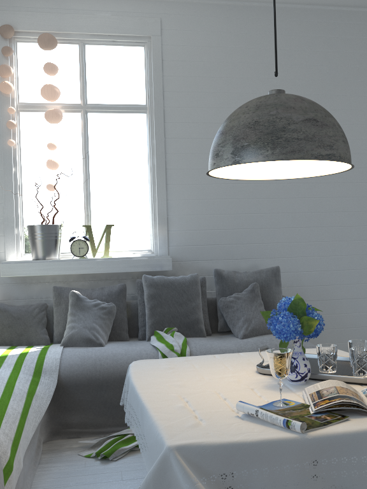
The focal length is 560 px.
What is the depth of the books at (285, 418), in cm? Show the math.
Opposite edges: (236, 404), (347, 418)
Real size ≈ 37.0 cm
Size in pixels = √((347 − 236)² + (418 − 404)²) = 112 px
Depth = focal length × real size ÷ size in pixels = 560 × 37.0 ÷ 112 = 185.0 cm
